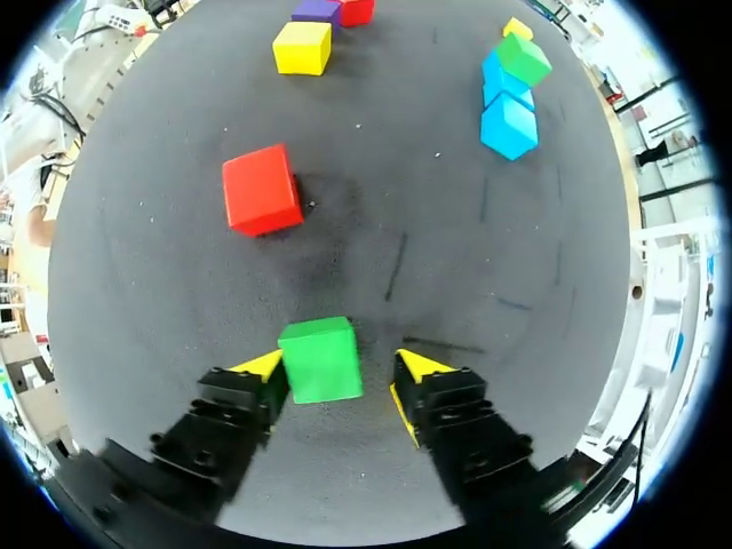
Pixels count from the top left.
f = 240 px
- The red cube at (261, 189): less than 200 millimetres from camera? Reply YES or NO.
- YES
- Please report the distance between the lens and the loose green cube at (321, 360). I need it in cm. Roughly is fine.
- Depth: 9 centimetres.
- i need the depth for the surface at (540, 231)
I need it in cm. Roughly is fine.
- 13 centimetres or so.
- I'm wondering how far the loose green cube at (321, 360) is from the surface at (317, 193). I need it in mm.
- The distance is about 82 millimetres.
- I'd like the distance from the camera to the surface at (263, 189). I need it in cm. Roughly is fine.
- Roughly 9 centimetres from the viewpoint.
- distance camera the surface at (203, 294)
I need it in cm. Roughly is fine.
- It's 12 centimetres away.
